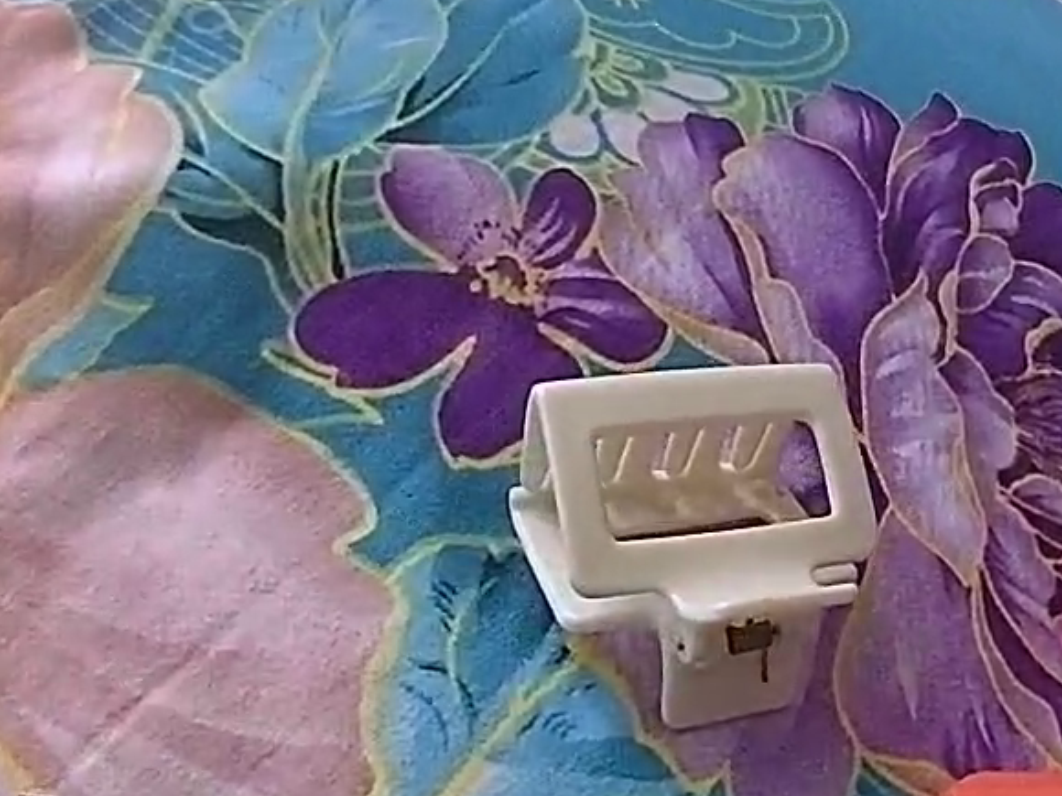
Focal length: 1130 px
Is the horizontal gap from the cream plastic clip to the right edge bigger than half the image width?
=> no
Reading the photo left to right like a line of English text, do you come to the cream plastic clip before or after the photo's centre?
=> after
